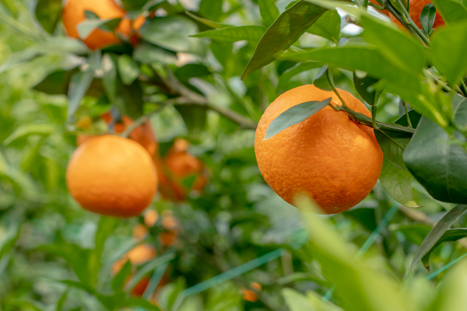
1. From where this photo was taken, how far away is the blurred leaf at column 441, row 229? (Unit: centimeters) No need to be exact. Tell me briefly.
28 centimeters or so.
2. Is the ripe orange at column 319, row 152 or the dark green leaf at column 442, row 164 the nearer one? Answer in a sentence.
The nearer one is the dark green leaf.
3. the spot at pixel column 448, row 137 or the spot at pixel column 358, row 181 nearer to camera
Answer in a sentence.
The spot at pixel column 448, row 137 is closer.
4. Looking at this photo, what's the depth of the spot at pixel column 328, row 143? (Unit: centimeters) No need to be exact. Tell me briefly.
29 centimeters from the camera.
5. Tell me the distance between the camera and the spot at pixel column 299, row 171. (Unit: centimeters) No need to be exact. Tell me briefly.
Approximately 29 centimeters.
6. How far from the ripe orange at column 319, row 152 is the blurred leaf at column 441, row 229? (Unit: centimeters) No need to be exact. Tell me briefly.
8 centimeters or so.
